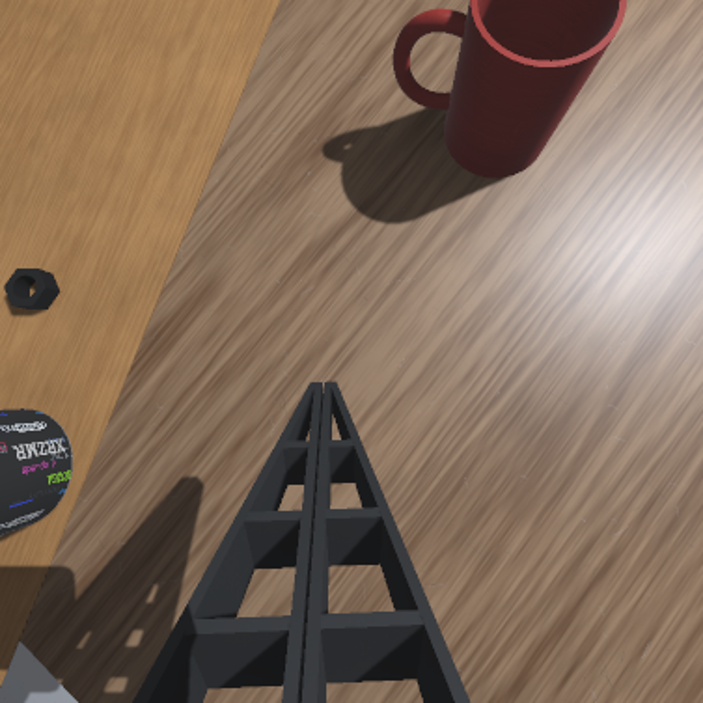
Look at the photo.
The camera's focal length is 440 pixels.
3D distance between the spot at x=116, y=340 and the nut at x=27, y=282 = 7.6 cm
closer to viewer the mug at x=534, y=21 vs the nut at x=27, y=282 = the mug
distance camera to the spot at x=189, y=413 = 29.3 cm
